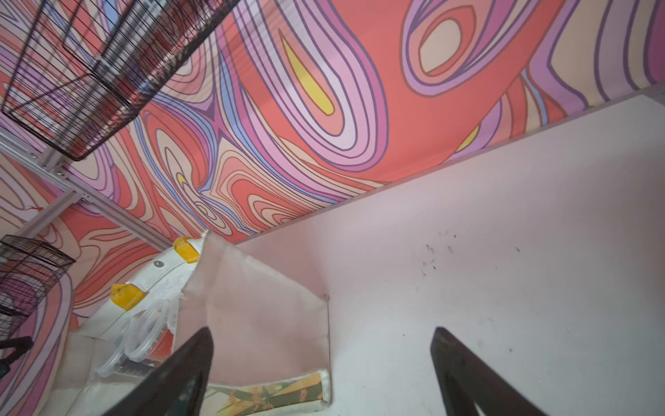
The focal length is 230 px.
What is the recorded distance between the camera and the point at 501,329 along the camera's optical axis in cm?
25.2

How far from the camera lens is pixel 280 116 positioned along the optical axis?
47.2cm

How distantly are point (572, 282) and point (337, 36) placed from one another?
42.0 cm

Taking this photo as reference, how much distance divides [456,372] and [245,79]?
48.7 cm

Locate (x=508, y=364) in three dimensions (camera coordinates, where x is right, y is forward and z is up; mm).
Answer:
(188, 233, -146)

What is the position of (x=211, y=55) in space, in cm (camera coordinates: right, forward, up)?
(-19.6, 41.6, 25.3)

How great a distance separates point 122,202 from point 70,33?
481mm

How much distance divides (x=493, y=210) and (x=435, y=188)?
0.10 m

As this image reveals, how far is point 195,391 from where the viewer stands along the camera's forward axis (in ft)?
0.27

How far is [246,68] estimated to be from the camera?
420 millimetres

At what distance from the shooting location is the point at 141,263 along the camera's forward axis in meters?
0.79

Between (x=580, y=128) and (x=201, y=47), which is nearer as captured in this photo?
(x=580, y=128)

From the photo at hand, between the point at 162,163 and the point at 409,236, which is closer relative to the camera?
the point at 409,236

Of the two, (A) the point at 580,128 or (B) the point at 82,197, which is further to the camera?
(B) the point at 82,197

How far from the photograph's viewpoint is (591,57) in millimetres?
335

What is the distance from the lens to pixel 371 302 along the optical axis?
1.173 ft

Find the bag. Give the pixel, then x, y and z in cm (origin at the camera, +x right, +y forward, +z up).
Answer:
[251,306], at (-8.8, 29.5, -11.7)

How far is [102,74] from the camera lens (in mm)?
419
